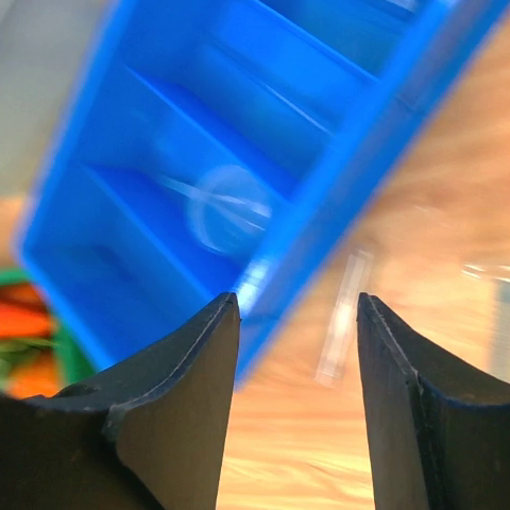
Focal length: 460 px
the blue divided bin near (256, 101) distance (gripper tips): 22.9 centimeters
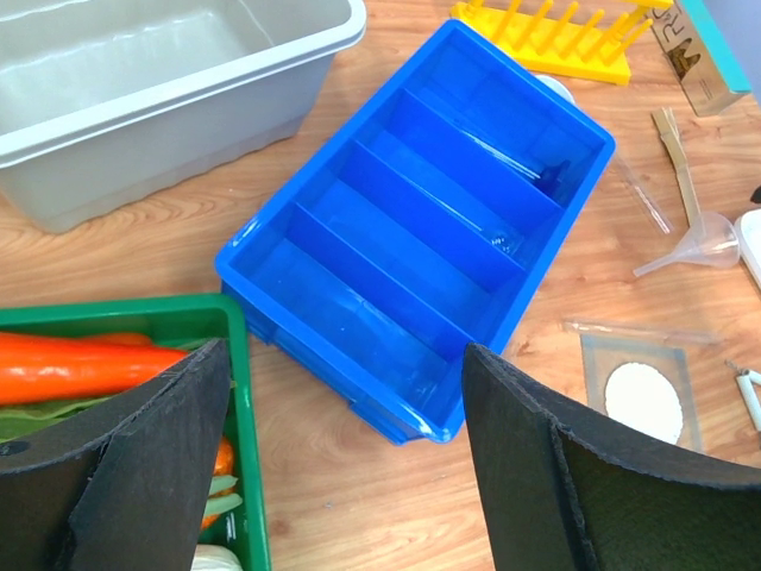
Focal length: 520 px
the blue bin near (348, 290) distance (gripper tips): 29.3 centimeters
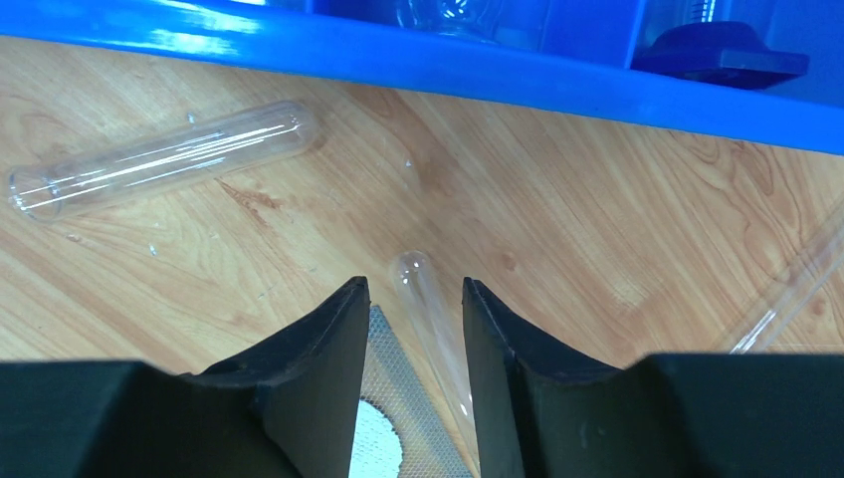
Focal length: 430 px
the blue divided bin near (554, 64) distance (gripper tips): 9.0 centimeters
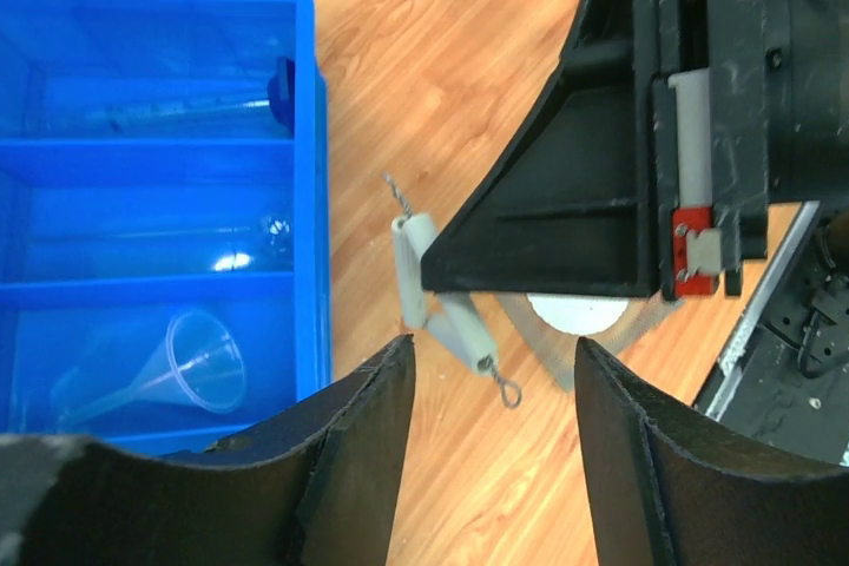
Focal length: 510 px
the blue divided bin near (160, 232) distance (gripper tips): 29.4 centimeters
